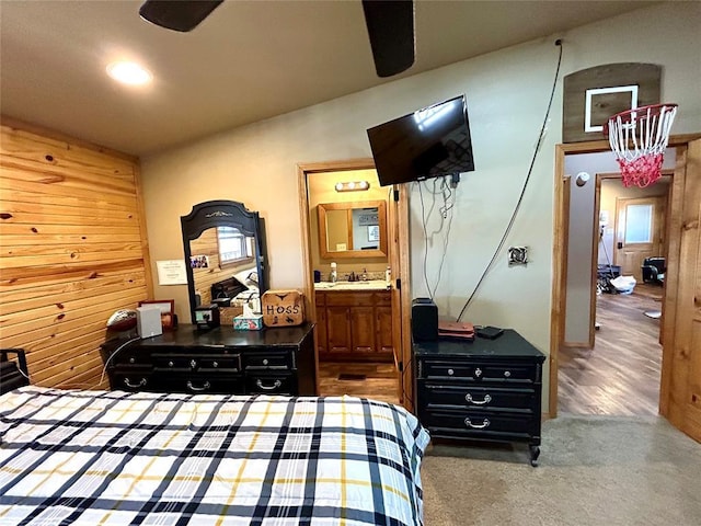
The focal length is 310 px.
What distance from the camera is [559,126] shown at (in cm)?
223

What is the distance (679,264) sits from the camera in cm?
226

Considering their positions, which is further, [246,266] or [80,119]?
[246,266]

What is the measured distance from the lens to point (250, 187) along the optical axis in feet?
8.59

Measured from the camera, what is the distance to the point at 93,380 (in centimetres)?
233

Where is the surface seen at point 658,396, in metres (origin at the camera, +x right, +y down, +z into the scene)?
(2.65, 1.14, 2.67)

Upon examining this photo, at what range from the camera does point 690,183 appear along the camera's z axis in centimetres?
214

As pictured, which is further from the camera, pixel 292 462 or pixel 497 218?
pixel 497 218

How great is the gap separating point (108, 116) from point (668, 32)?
3684mm

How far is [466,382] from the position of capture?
2.02 meters

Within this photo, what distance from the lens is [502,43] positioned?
216 centimetres

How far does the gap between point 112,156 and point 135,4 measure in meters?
1.68

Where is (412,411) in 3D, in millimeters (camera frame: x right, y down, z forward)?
(507, 1215, 2549)

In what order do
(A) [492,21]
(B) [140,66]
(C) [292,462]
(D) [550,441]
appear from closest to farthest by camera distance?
(C) [292,462] → (B) [140,66] → (A) [492,21] → (D) [550,441]

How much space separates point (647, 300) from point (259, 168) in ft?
24.9

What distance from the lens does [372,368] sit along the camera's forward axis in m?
3.51

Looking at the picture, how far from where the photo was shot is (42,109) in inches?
70.2

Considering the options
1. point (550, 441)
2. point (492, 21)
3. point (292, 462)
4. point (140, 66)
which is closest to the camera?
point (292, 462)

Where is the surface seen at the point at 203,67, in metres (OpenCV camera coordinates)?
(-0.80, -1.06, 1.69)

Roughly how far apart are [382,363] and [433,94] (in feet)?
9.04

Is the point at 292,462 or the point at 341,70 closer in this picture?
the point at 292,462

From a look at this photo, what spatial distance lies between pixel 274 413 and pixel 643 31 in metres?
3.26

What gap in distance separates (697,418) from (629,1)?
2794 millimetres
